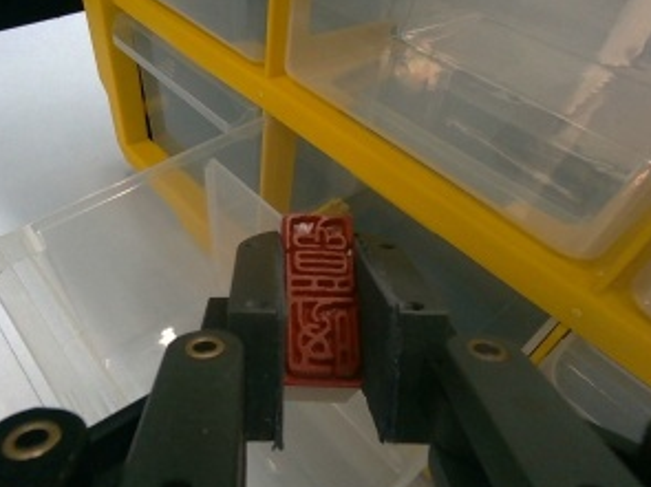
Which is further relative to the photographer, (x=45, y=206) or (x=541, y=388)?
(x=45, y=206)

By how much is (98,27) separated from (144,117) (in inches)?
2.25

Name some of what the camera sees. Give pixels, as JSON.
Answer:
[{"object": "clear plastic drawer", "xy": [126, 252]}]

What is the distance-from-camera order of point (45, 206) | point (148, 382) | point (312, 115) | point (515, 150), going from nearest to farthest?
point (515, 150) < point (312, 115) < point (148, 382) < point (45, 206)

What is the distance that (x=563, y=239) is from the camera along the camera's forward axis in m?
0.123

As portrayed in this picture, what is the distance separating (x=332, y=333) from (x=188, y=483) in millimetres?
48

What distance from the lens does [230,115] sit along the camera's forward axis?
190 mm

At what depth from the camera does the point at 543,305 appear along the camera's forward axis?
0.416 ft

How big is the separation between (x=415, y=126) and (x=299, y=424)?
0.138 m

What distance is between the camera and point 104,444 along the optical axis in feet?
0.200

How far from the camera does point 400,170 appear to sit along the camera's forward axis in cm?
14.5

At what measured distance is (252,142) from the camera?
7.15 inches

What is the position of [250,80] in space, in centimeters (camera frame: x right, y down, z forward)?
(-2.8, -6.0, 17.4)

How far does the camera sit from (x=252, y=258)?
9.3 centimetres

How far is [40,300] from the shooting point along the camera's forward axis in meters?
0.122

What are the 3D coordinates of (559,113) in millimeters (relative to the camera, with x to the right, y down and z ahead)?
(53, -30, 116)

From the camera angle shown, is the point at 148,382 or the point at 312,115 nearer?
the point at 312,115

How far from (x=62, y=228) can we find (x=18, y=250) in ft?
0.048
